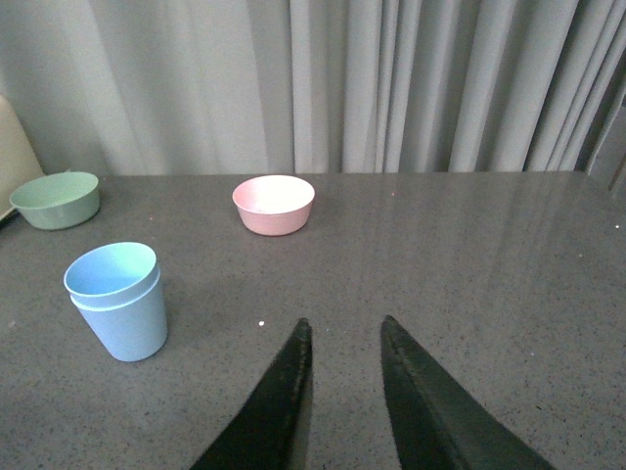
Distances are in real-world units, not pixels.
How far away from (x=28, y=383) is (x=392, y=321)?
0.395 metres

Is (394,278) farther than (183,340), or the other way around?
(394,278)

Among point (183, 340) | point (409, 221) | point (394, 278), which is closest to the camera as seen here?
point (183, 340)

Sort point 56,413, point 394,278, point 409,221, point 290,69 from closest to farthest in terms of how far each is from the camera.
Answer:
1. point 56,413
2. point 394,278
3. point 409,221
4. point 290,69

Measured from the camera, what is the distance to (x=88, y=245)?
54.1 cm

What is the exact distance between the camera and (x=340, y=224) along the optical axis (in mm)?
589

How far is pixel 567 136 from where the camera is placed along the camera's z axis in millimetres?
697

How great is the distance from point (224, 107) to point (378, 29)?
0.282 m

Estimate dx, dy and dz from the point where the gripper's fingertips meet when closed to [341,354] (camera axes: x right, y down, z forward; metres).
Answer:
(0.020, 0.090, 0.278)

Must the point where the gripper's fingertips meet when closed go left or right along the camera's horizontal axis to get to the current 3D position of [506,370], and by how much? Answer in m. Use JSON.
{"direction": "right", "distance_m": 0.174}

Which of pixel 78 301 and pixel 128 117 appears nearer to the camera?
pixel 78 301

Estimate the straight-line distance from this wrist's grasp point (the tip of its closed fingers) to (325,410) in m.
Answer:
0.259

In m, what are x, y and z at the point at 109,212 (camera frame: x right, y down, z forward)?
(-0.327, -0.043, 0.619)

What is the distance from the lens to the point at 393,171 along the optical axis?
74.7 centimetres

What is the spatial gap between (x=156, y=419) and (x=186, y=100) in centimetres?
54.1

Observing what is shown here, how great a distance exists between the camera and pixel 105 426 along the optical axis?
12.47 inches

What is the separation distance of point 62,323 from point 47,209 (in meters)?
0.227

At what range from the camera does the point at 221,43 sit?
615 millimetres

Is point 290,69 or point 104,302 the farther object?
point 290,69

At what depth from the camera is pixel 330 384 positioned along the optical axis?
1.151 ft

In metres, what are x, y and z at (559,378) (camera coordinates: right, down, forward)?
(0.227, 0.128, 0.355)

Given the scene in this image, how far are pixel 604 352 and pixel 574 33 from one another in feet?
1.611

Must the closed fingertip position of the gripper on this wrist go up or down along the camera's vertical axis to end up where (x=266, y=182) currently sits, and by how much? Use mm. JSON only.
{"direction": "up", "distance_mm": 115}

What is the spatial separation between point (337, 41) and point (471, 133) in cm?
28.9

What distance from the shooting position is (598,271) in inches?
19.36

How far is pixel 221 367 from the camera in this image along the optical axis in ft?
1.203

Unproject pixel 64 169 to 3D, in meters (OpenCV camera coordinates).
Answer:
(-0.481, -0.134, 0.745)
